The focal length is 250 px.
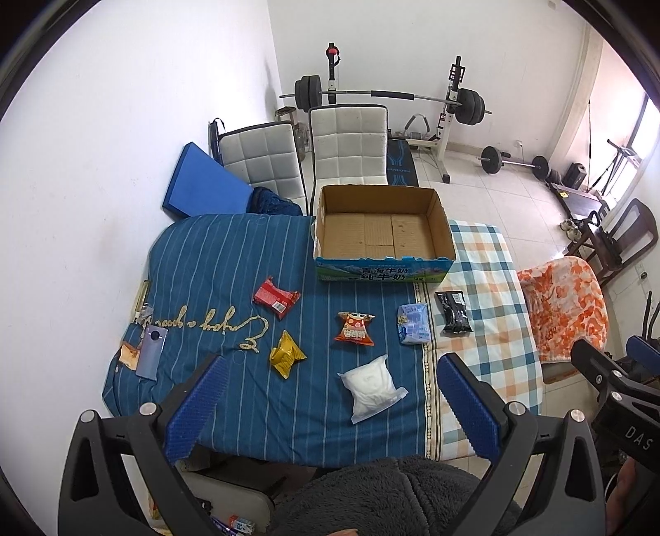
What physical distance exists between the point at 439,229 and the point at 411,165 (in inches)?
52.29

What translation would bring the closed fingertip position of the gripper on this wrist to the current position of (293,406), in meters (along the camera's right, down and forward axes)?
(-0.079, 0.233, 0.353)

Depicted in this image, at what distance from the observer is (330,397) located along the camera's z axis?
0.494m

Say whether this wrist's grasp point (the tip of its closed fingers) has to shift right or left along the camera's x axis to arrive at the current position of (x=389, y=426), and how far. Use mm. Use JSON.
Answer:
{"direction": "right", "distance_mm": 120}

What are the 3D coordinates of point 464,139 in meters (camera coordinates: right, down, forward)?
(1.320, -1.392, 1.989)

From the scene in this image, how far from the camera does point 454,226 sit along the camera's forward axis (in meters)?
0.702

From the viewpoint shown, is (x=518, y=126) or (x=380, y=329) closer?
(x=380, y=329)

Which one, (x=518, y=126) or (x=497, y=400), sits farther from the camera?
(x=518, y=126)

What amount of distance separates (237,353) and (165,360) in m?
0.209

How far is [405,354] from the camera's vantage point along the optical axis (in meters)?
0.531

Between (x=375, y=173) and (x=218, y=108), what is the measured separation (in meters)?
0.882

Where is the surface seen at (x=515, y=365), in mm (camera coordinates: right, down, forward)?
(455, 213, 478)

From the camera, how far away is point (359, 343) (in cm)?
52.1

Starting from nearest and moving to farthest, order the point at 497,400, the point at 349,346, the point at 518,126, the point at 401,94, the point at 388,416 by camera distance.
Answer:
1. the point at 497,400
2. the point at 388,416
3. the point at 349,346
4. the point at 401,94
5. the point at 518,126

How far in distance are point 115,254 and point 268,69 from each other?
1757mm

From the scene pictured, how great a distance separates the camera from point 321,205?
25.75 inches

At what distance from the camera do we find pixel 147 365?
1.661ft

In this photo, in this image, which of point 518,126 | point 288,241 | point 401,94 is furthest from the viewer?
point 518,126

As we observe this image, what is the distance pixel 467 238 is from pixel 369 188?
0.331m

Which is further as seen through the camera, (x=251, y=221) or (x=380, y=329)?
(x=251, y=221)

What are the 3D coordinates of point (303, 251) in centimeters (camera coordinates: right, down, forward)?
(-7.6, -7.5, 68.4)

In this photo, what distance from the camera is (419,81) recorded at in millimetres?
1521

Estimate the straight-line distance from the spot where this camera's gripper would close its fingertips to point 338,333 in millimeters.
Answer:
444

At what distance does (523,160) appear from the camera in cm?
198.8

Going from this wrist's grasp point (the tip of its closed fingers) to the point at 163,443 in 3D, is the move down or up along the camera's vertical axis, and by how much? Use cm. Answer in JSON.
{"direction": "down", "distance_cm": 1.9}

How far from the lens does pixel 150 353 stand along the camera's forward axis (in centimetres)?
52.5

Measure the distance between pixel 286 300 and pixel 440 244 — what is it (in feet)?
1.373
